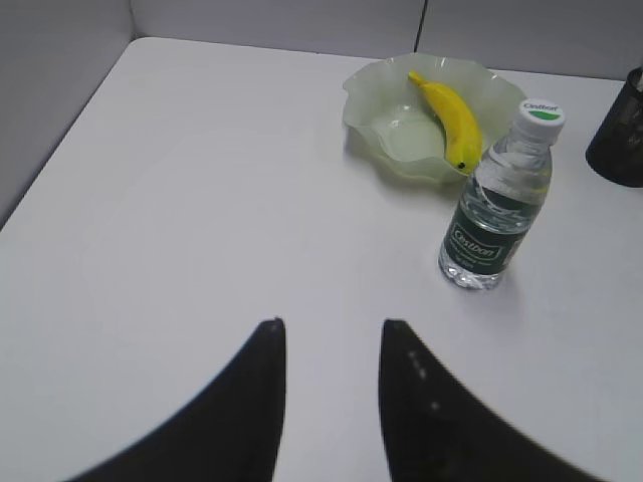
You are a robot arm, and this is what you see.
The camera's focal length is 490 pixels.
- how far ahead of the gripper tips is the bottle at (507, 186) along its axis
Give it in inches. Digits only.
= 9.5
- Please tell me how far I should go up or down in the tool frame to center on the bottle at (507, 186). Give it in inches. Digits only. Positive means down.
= 1.1
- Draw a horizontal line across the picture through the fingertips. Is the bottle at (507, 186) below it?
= no
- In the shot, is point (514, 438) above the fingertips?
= no
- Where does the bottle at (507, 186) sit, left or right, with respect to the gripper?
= right
